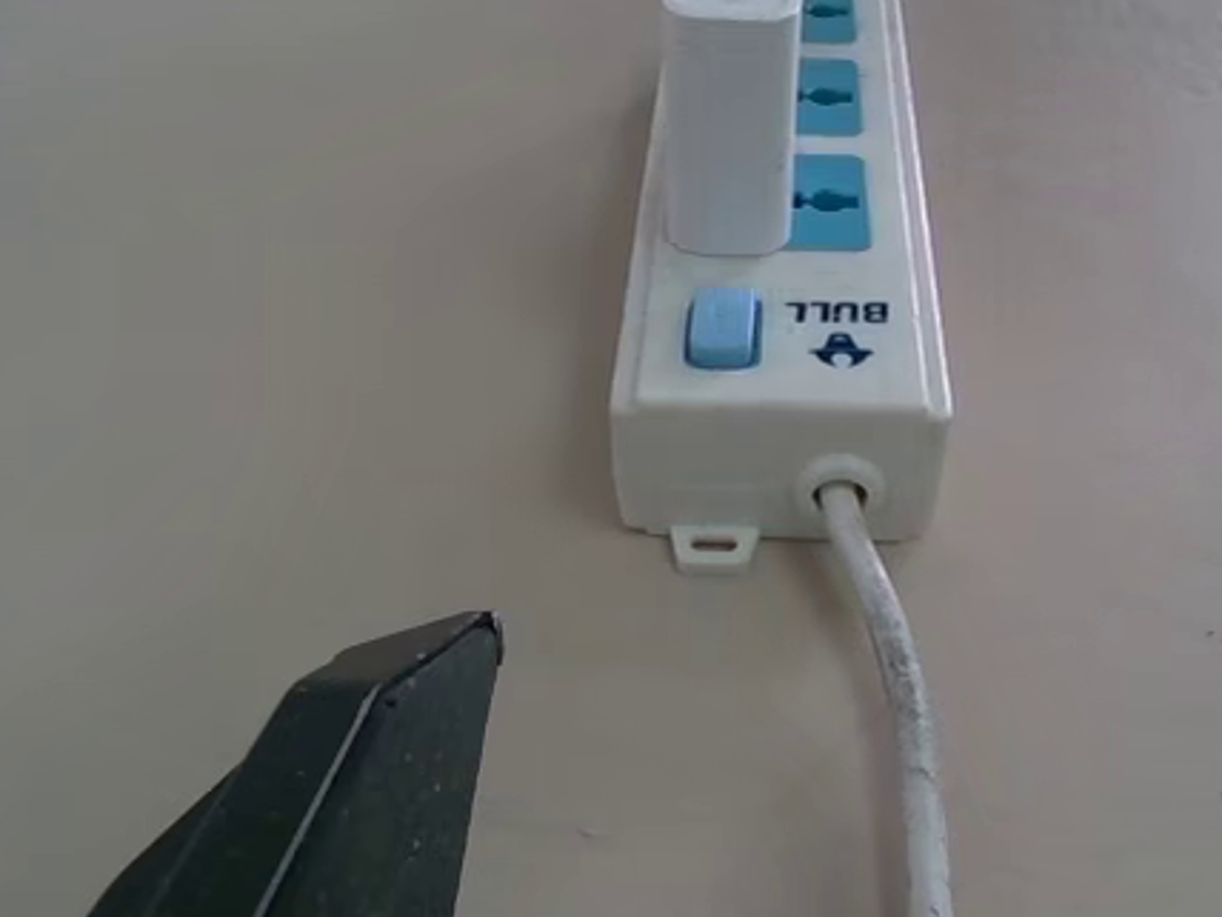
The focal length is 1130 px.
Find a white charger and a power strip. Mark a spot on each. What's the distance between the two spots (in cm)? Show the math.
White charger: pixel (723, 81), depth ≈ 18.3 cm
Power strip: pixel (840, 421), depth ≈ 18.7 cm
Offset in the image plane ≈ 5.8 cm
Depth offset = 18.7 - 18.3 = 0.4 cm
Total distance = √(offset in the image plane² + depth offset²) = √(5.8² + 0.4²) = 5.8 cm
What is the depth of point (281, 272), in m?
0.258
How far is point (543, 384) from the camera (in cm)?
23.7
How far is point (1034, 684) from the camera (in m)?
0.198
